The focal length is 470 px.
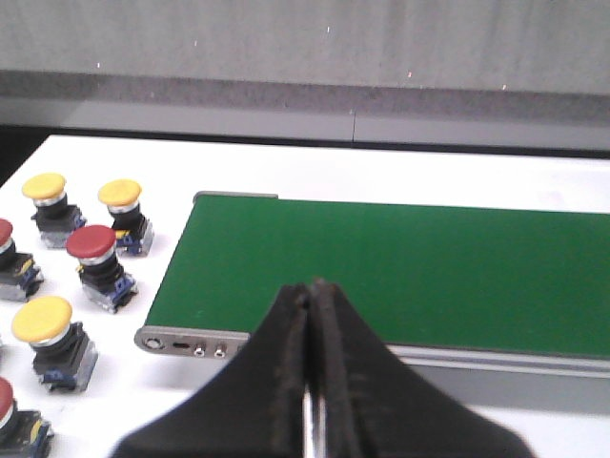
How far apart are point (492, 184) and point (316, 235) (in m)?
0.28

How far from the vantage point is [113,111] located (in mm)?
621

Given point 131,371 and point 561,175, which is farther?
point 561,175

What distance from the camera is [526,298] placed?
1.123 ft

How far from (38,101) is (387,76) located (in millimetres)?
454

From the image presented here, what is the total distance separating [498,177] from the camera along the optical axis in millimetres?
570

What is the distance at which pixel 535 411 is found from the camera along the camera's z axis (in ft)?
1.14

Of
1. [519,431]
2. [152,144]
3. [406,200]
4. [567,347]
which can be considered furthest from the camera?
[152,144]

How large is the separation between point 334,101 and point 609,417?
41.4 centimetres

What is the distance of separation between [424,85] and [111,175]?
39.5 centimetres

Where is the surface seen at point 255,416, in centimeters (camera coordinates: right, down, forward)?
(-0.7, 2.8, 6.3)

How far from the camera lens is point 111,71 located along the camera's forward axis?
585mm

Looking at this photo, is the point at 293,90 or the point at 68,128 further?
the point at 68,128

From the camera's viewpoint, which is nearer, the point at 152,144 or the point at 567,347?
the point at 567,347

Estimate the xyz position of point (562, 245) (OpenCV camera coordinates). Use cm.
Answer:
(21.0, 3.1, 38.4)

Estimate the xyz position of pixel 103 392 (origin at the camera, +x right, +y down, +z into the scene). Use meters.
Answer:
(-0.155, 0.141, 0.360)

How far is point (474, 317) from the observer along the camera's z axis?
0.33m

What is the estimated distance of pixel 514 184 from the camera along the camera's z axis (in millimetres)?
560

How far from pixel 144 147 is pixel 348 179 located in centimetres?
27.6

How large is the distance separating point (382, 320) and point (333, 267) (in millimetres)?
59

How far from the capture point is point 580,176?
57.3cm

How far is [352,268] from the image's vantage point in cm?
36.4

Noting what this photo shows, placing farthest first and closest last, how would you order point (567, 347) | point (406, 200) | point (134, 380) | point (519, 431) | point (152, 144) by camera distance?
1. point (152, 144)
2. point (406, 200)
3. point (134, 380)
4. point (519, 431)
5. point (567, 347)
